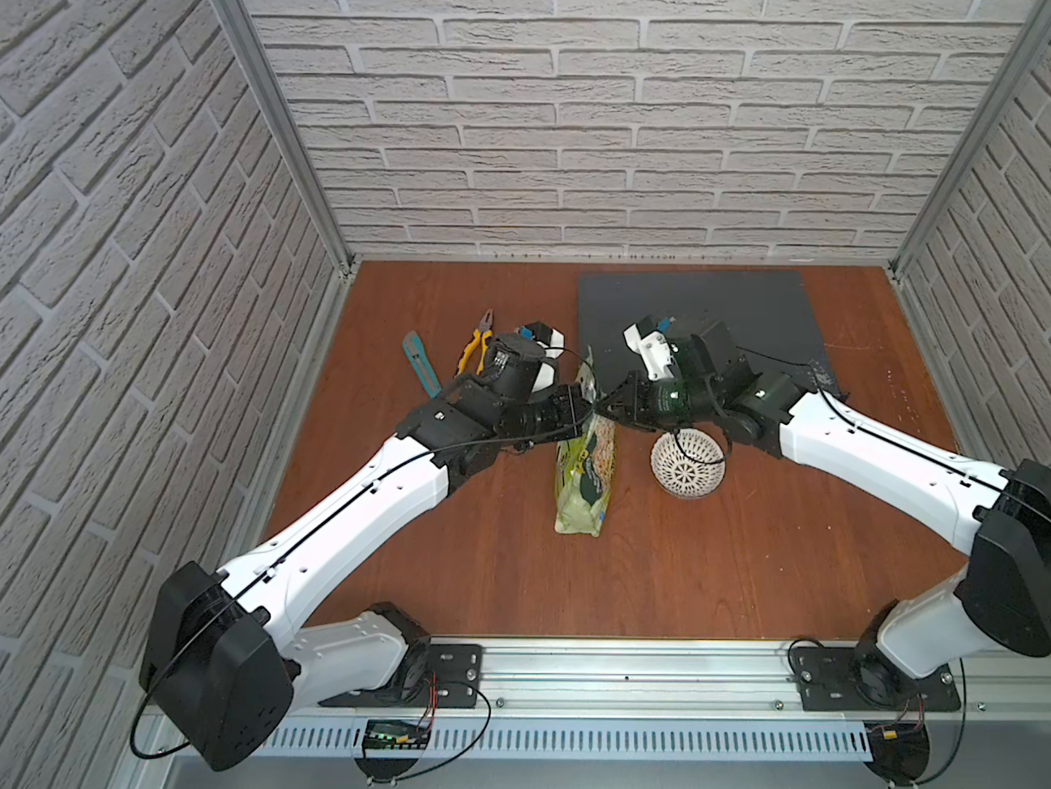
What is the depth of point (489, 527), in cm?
88.3
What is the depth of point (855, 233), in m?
1.222
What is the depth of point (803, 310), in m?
1.136
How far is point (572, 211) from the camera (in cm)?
117.3
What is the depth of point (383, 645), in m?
0.611
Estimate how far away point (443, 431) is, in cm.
55.7
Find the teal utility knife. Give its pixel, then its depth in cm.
(419, 354), 106.5 cm
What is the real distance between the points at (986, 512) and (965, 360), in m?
0.733
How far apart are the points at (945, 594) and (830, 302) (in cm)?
73.3
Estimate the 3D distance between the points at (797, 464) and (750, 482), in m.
0.369
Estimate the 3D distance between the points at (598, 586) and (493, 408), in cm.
39.7
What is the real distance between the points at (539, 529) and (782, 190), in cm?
76.3
